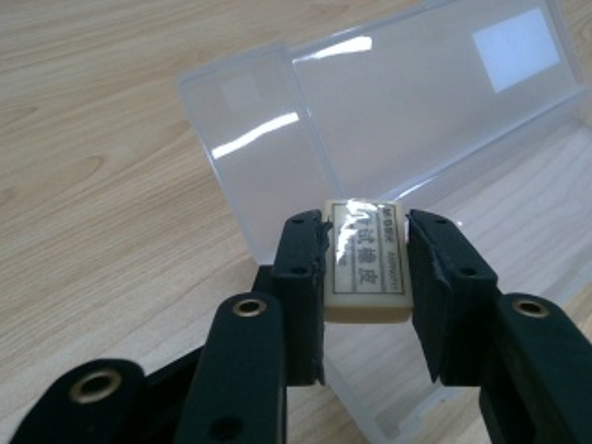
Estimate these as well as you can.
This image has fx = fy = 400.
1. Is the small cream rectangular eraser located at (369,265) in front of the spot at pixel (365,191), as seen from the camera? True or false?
true
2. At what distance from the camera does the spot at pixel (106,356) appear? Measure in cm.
15.2 cm
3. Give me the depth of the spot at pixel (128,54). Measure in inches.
10.9 in
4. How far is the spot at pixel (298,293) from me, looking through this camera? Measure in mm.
76 mm
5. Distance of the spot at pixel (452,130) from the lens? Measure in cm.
18.2 cm
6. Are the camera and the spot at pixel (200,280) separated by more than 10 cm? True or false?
true
